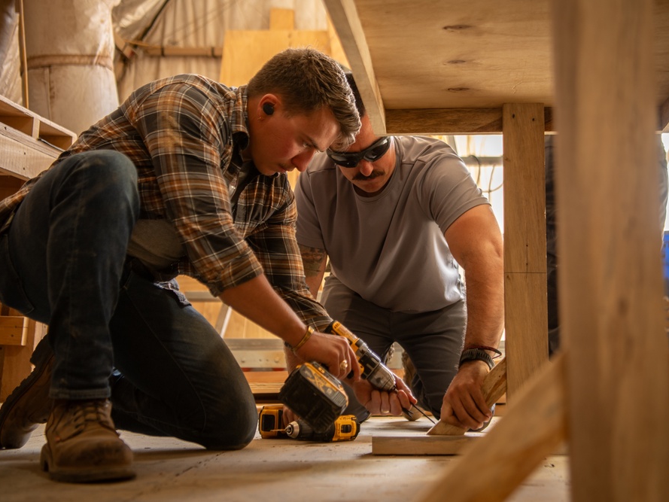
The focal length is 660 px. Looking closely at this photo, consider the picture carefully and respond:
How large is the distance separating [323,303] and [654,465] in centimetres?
248

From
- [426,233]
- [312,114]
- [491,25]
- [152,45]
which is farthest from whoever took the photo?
[152,45]

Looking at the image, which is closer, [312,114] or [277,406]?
[312,114]

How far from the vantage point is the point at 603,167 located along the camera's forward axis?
0.69 metres

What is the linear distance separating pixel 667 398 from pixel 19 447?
5.76ft

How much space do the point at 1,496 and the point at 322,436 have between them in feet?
4.05

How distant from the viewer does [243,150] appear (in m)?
1.91

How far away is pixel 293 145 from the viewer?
6.10ft

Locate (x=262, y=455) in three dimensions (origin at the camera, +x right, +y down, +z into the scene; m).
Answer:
(-0.19, 0.55, 1.75)

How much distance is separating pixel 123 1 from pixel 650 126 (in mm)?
7015

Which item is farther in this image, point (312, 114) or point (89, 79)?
point (89, 79)

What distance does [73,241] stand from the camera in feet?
4.60

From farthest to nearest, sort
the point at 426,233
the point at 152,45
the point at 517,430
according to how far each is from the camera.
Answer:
the point at 152,45 > the point at 426,233 > the point at 517,430

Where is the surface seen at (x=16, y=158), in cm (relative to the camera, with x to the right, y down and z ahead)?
(-115, -33, 236)

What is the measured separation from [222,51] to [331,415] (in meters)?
5.99

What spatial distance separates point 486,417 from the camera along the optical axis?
1.86 m

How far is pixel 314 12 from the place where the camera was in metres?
6.83

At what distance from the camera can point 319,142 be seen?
188cm

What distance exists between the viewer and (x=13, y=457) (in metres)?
1.64

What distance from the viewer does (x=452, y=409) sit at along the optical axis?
1.89 metres

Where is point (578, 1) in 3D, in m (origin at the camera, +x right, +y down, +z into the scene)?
(0.26, -0.27, 0.71)

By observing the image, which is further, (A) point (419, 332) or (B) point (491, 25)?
(A) point (419, 332)

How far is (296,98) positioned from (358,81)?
280mm
